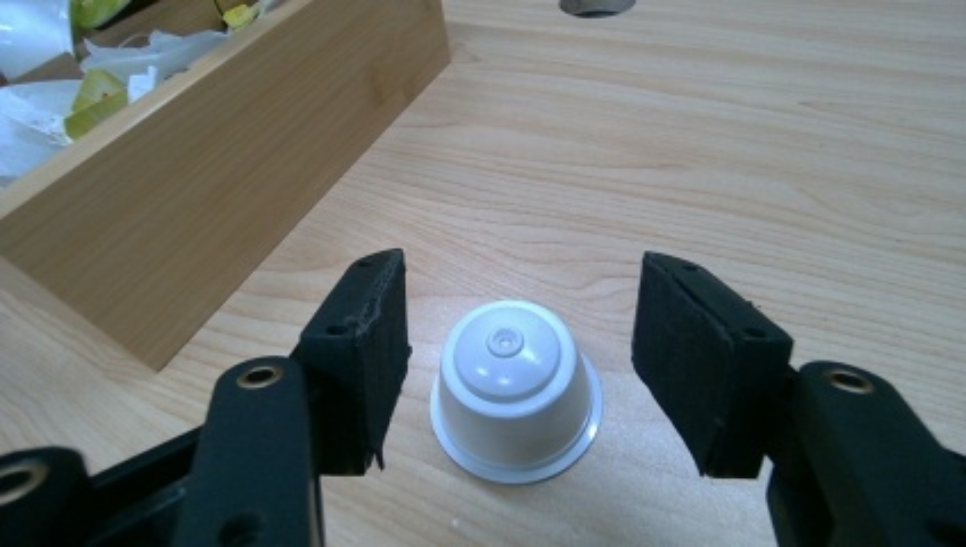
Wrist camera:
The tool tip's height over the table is 2.1 inches.
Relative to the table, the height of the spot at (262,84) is 2.3 inches.
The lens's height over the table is 5.8 inches.
